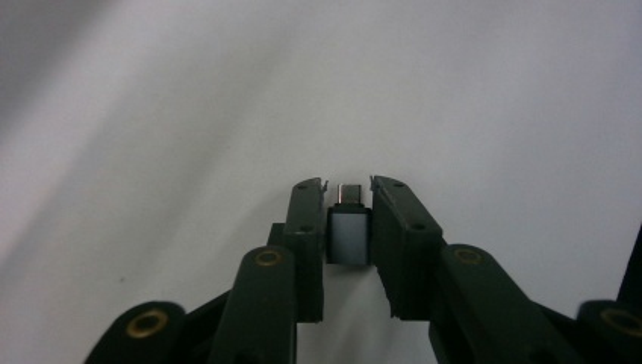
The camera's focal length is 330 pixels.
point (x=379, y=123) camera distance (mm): 120
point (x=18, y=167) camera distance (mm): 119
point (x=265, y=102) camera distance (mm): 123
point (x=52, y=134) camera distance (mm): 122
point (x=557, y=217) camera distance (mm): 112
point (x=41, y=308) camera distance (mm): 107
